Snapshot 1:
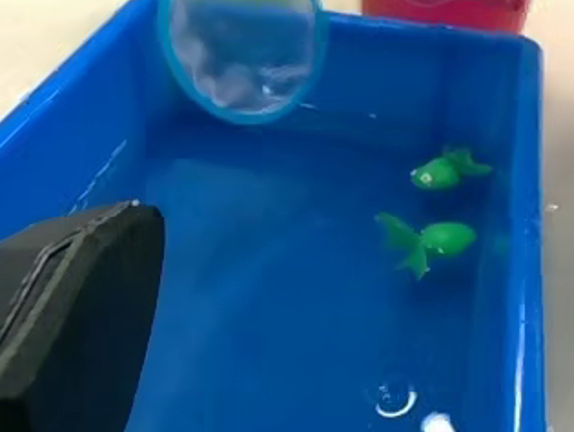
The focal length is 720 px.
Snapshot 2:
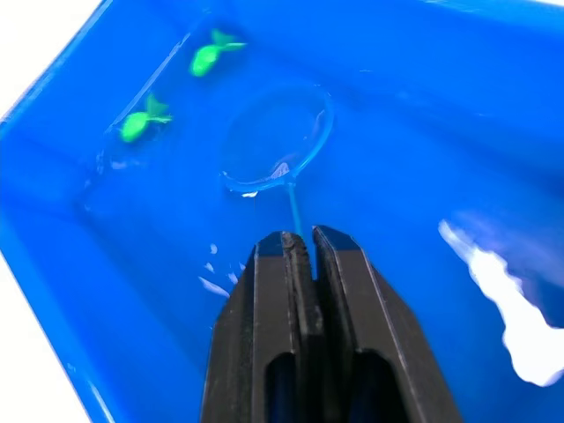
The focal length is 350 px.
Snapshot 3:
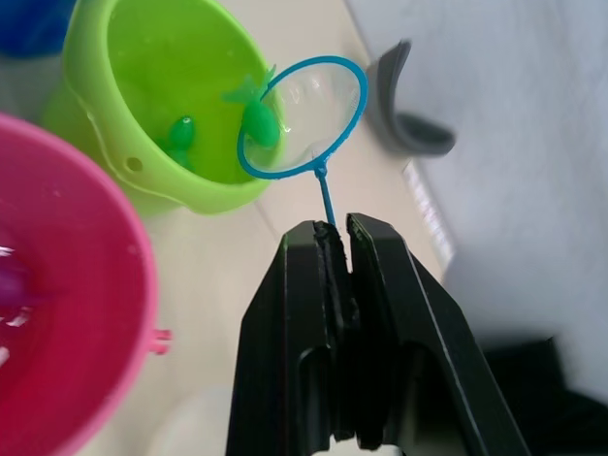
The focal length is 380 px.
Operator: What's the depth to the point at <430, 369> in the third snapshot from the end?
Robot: The distance from the camera to the point at <430, 369> in the third snapshot from the end is 251 mm.
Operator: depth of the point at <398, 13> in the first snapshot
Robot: From where the picture was taken, the point at <398, 13> in the first snapshot is about 342 mm away.
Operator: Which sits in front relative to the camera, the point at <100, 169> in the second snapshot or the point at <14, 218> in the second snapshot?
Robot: Looking at the point at <100, 169> in the second snapshot and the point at <14, 218> in the second snapshot, the camera sits closer to the point at <14, 218> in the second snapshot.
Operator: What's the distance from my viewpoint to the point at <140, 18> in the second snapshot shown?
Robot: The photo places the point at <140, 18> in the second snapshot shown at a depth of 206 mm.
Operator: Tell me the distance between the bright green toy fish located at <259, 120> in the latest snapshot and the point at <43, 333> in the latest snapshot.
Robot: Between the bright green toy fish located at <259, 120> in the latest snapshot and the point at <43, 333> in the latest snapshot, the distance is 149 mm.
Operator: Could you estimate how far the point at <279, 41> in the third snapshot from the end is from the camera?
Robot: The depth of the point at <279, 41> in the third snapshot from the end is 305 mm.
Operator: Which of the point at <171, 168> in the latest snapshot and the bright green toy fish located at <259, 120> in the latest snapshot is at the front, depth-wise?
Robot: Between the point at <171, 168> in the latest snapshot and the bright green toy fish located at <259, 120> in the latest snapshot, the one more in the foreground is the point at <171, 168> in the latest snapshot.
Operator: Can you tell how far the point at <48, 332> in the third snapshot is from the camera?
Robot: The estimated depth of the point at <48, 332> in the third snapshot from the camera is 179 mm.
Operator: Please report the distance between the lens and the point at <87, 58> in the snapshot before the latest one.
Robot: The distance between the lens and the point at <87, 58> in the snapshot before the latest one is 200 mm.
